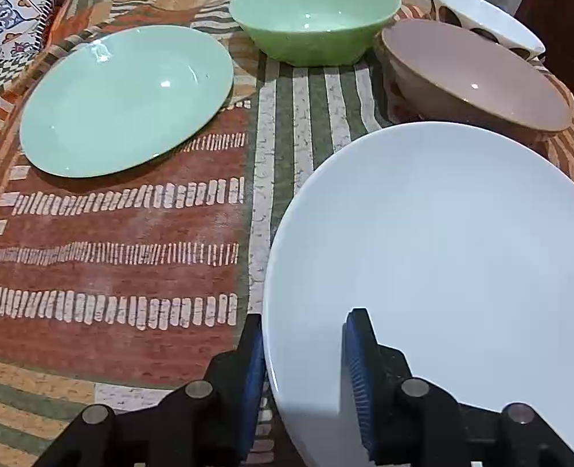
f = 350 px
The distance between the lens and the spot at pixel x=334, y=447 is 0.094 m.
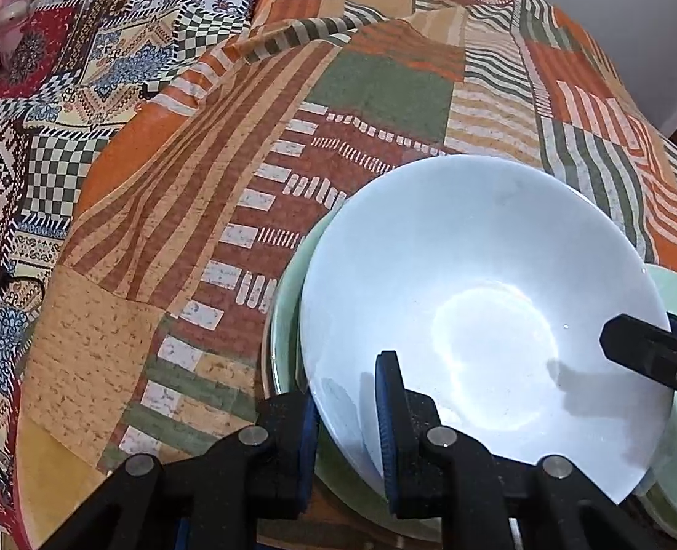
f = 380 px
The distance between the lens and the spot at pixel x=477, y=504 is 0.055 m.
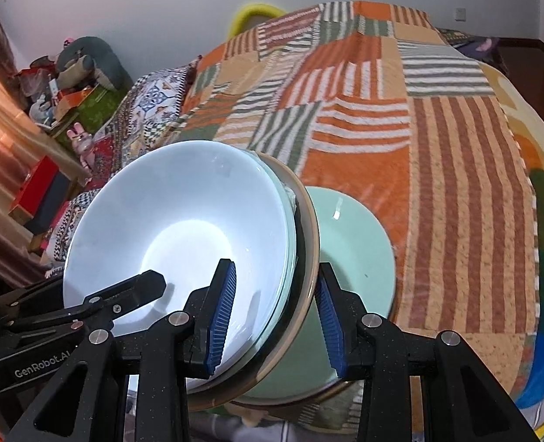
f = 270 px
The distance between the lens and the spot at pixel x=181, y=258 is 0.169 m.
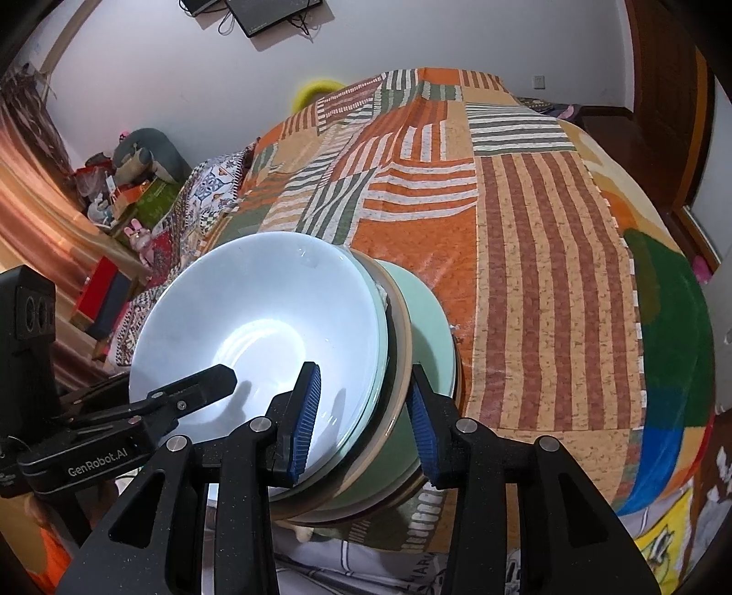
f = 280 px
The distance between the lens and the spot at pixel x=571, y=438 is 0.113 m.
